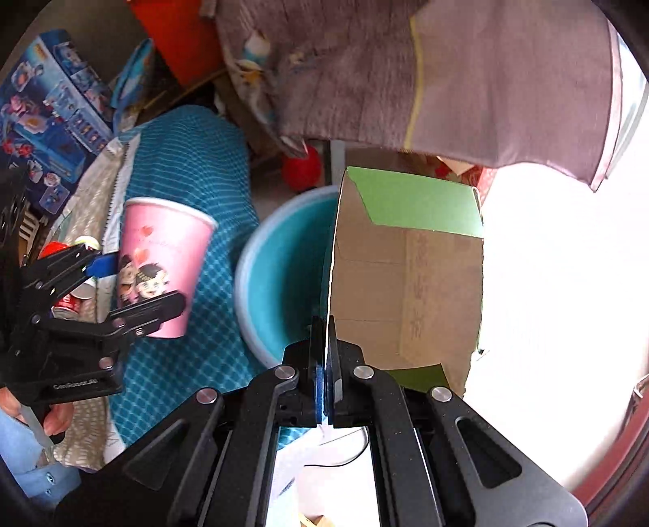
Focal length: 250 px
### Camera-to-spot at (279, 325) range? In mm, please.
329 mm

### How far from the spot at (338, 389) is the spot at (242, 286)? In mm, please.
219 mm

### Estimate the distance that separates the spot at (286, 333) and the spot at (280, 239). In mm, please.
130 mm

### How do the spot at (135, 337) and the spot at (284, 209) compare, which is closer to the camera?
the spot at (135, 337)

